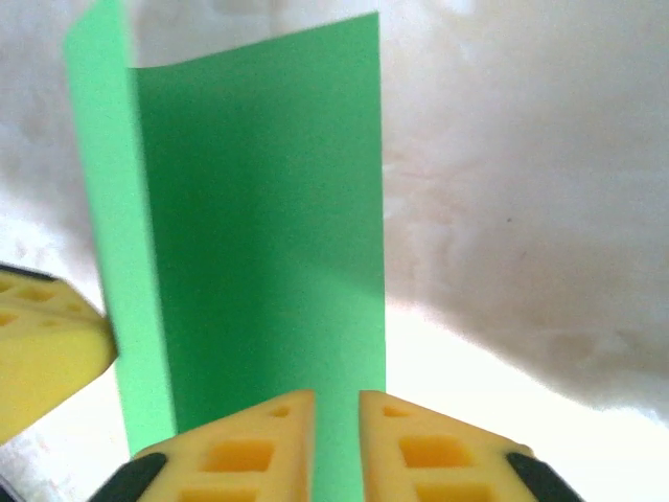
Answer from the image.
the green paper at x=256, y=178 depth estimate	5.2 inches.
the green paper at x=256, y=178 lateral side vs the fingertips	Left.
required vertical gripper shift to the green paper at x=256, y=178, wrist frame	Up by 1.5 inches.
